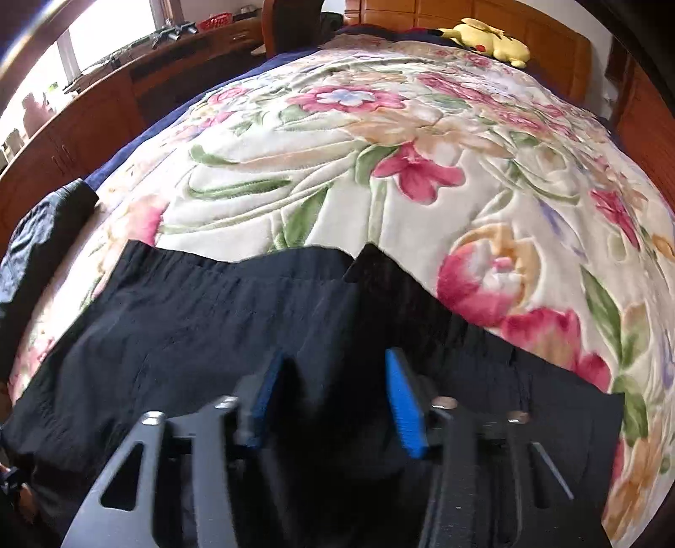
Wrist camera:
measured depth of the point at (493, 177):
0.268 meters
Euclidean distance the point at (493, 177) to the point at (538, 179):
0.091 meters
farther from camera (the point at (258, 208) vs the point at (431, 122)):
the point at (431, 122)
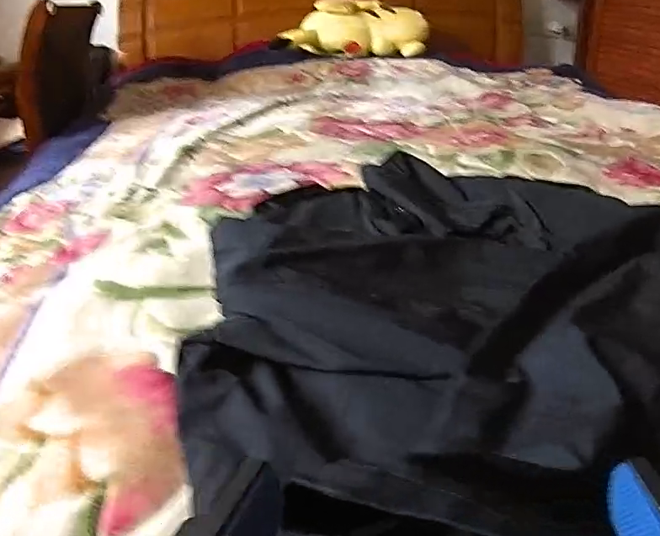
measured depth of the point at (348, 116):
0.972 meters
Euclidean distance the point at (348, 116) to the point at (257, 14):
0.874 meters
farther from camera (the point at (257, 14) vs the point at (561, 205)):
the point at (257, 14)
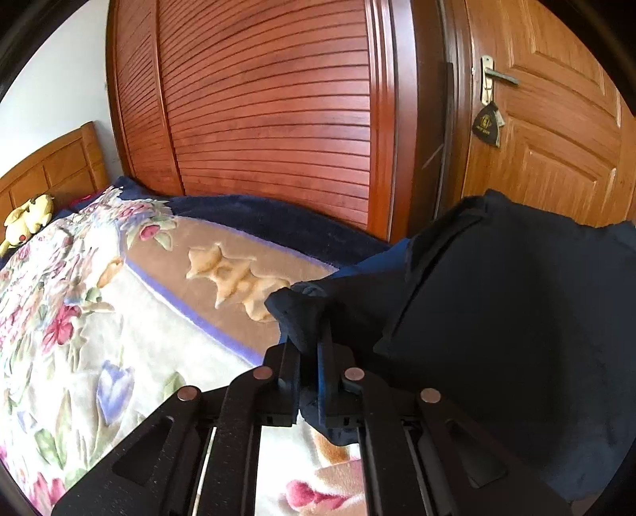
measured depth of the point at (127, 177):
0.990 meters
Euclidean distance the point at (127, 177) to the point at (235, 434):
1.459 meters
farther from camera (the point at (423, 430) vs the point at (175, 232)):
the point at (175, 232)
